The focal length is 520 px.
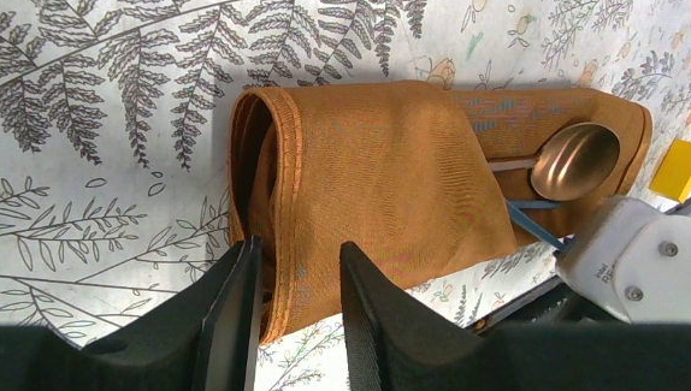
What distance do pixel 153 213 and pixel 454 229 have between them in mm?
125

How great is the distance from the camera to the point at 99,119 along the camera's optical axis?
0.120 meters

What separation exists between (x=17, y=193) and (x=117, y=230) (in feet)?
0.091

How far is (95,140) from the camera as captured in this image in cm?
12.2

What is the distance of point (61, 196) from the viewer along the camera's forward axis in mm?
121

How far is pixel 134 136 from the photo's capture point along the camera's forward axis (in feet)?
0.420

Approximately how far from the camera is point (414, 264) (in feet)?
0.691

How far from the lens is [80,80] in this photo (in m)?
0.114

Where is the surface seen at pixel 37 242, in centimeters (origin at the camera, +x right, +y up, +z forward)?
(-7.6, -1.2, 12.1)

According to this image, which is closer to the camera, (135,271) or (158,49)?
(158,49)

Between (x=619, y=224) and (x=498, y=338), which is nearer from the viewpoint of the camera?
(x=498, y=338)

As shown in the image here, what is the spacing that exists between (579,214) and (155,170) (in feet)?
0.870

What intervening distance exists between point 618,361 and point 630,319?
0.633 ft

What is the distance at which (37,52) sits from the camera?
0.105 m

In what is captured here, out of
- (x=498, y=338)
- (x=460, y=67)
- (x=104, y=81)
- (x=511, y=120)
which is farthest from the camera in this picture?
(x=511, y=120)

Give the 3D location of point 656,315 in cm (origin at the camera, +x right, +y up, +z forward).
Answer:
(11.4, -4.4, 19.9)

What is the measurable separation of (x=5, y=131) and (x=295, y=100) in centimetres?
7.0

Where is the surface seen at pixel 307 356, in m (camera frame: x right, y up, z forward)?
(-0.017, -0.068, 0.221)

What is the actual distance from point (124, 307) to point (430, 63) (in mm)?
139

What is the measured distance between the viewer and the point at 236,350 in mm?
106

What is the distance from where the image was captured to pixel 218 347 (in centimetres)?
8.5

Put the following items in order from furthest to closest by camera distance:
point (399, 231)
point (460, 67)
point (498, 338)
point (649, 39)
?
point (649, 39) → point (460, 67) → point (399, 231) → point (498, 338)

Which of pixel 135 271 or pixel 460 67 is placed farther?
pixel 460 67
